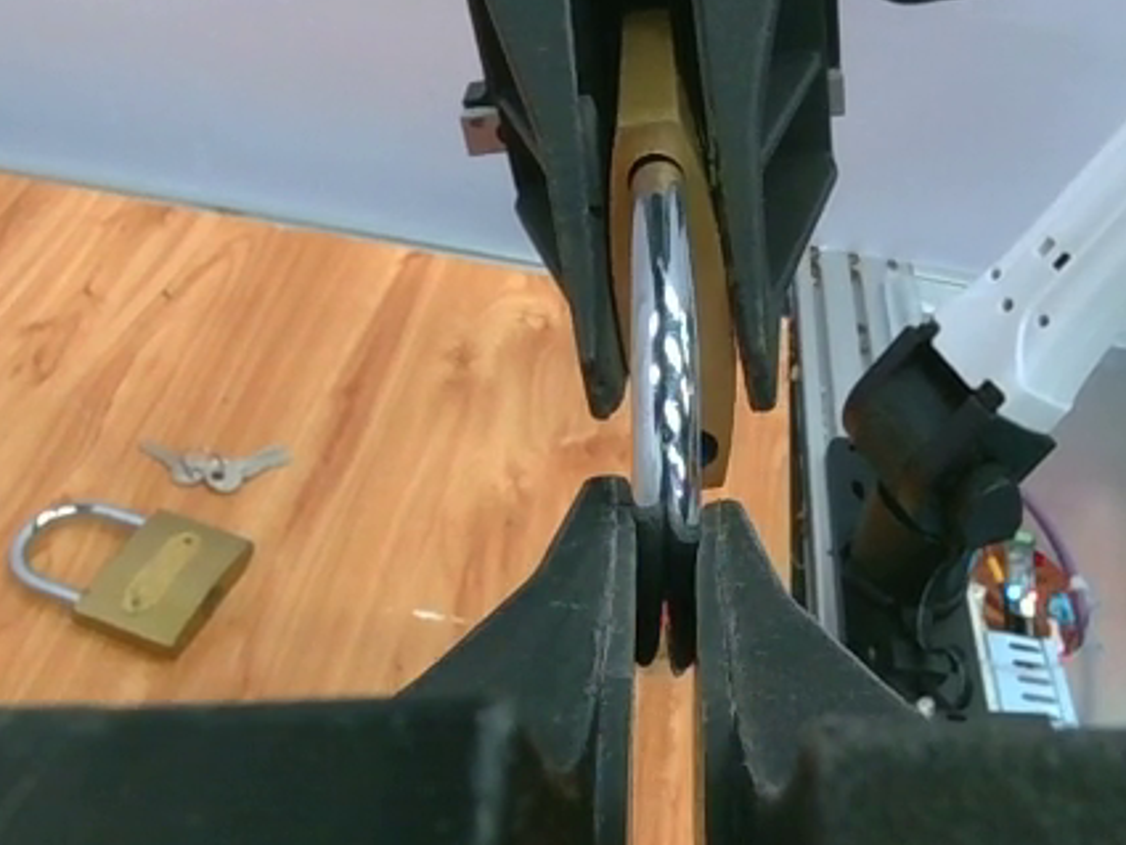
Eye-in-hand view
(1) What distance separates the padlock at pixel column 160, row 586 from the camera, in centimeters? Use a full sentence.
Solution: The padlock at pixel column 160, row 586 sits 51.2 cm from the camera.
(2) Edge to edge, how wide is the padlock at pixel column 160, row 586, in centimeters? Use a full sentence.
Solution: In reality, the padlock at pixel column 160, row 586 is 5.7 cm wide.
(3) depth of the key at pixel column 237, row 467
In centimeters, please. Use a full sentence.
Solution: From the lens, the key at pixel column 237, row 467 is about 58.9 cm away.
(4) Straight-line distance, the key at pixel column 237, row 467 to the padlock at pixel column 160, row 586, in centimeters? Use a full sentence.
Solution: The vector from the key at pixel column 237, row 467 to the padlock at pixel column 160, row 586 has a length of 9.0 cm.
